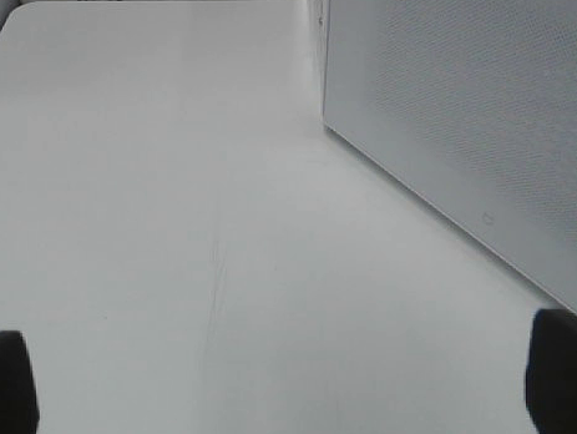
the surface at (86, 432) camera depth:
37.7cm
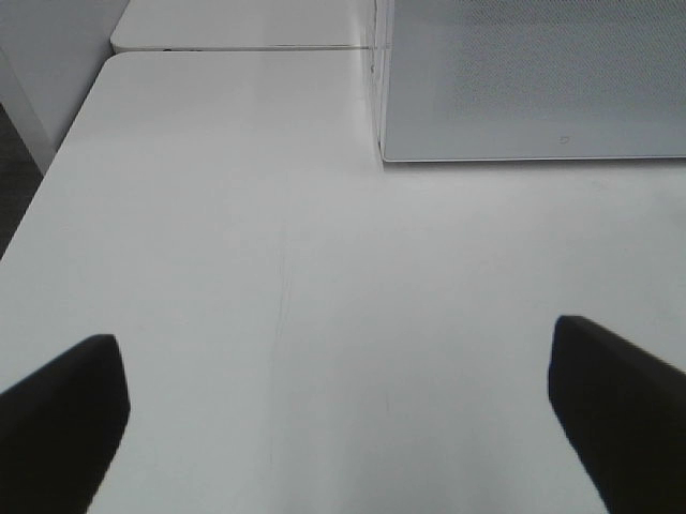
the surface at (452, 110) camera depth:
49.8cm
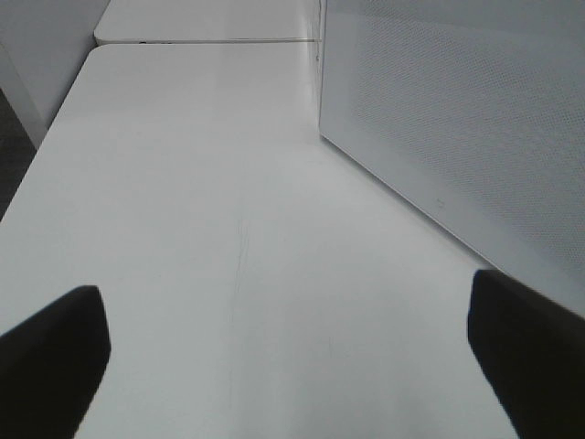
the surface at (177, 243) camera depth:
46.0cm
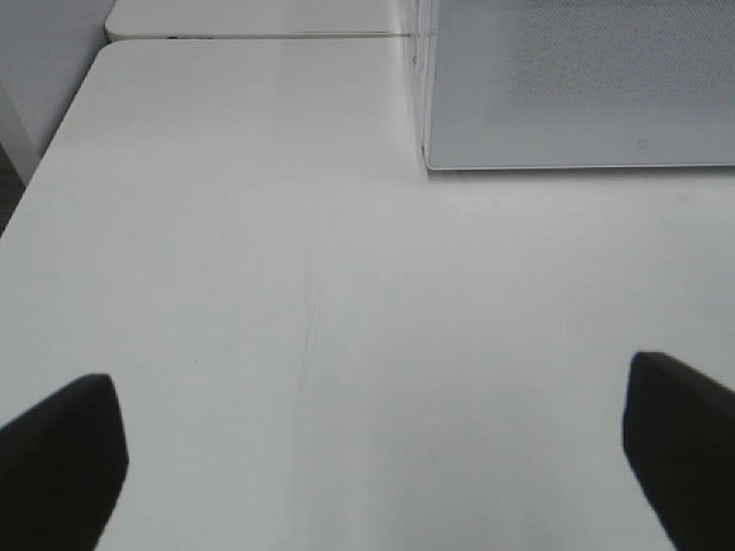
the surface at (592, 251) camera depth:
49.3cm
